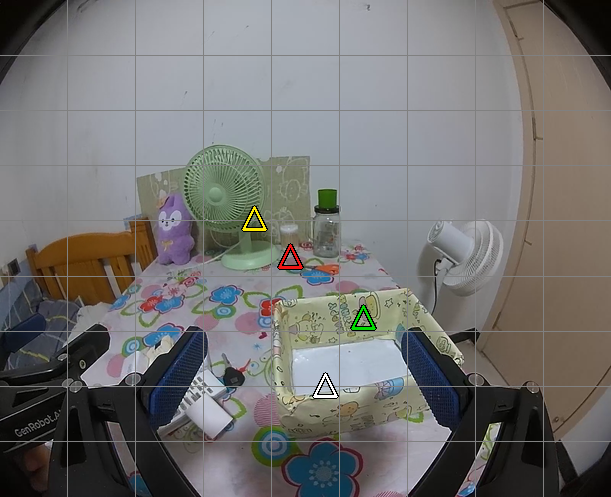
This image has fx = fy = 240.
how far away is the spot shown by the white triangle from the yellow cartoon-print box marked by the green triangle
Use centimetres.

11.3

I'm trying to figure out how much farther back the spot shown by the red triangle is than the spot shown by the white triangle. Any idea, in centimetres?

40.3

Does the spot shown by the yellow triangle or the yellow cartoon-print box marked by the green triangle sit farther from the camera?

spot shown by the yellow triangle

